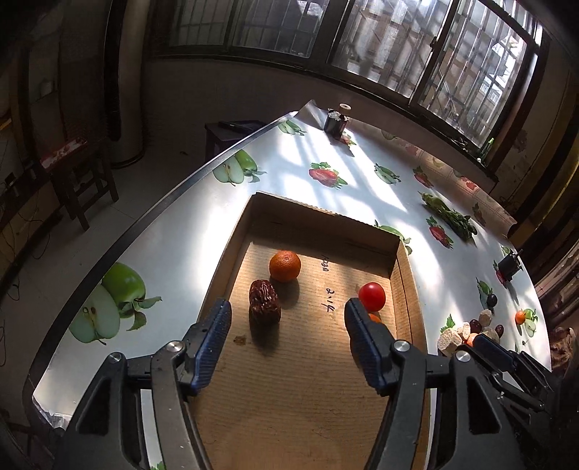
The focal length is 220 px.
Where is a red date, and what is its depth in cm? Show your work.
Pixel: (264, 302)
Endpoints: (249, 302), (279, 302)
Size in the image = 279 − 249 = 30 px
Real size ≈ 2.5 cm
Depth = focal length × real size / size in the image = 220 × 2.5 / 30 = 18.3 cm
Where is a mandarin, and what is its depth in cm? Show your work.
Pixel: (285, 266)
Endpoints: (268, 266), (301, 266)
Size in the image = 301 − 268 = 33 px
Real size ≈ 3.1 cm
Depth = focal length × real size / size in the image = 220 × 3.1 / 33 = 20.7 cm
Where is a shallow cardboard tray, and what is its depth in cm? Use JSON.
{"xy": [326, 362], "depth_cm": 17.8}
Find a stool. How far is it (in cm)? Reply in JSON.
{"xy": [108, 175], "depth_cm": 100.6}
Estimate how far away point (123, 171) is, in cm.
130.8
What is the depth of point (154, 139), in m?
1.486
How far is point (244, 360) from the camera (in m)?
0.164
